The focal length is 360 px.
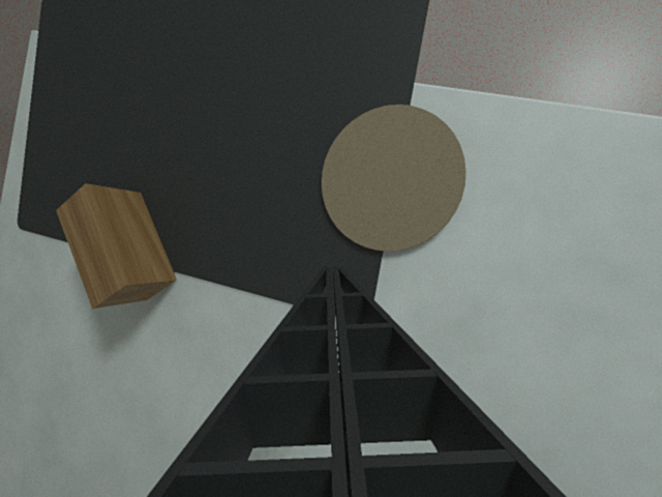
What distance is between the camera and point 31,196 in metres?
0.40

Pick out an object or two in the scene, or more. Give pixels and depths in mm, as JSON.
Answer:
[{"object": "block", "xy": [115, 245], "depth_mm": 285}, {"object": "coaster", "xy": [393, 177], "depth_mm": 246}]

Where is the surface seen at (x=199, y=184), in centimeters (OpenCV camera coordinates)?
(-11.3, -5.5, 31.2)

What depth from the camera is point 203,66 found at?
0.31 meters

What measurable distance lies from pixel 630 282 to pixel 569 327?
0.04m

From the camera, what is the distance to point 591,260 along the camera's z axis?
8.23 inches

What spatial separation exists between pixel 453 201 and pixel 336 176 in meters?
0.08

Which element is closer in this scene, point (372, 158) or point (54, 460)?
point (372, 158)

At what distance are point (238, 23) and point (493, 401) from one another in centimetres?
33.9

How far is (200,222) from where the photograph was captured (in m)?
0.31

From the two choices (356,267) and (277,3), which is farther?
(277,3)

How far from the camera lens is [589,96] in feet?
2.39

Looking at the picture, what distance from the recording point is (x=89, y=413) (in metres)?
0.37

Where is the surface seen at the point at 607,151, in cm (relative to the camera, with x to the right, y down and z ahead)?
(15.7, -5.5, 20.6)

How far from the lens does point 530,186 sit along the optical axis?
22.0 cm

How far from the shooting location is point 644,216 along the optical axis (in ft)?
0.66

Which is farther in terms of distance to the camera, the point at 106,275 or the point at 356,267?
the point at 106,275

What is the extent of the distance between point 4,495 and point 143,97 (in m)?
0.48
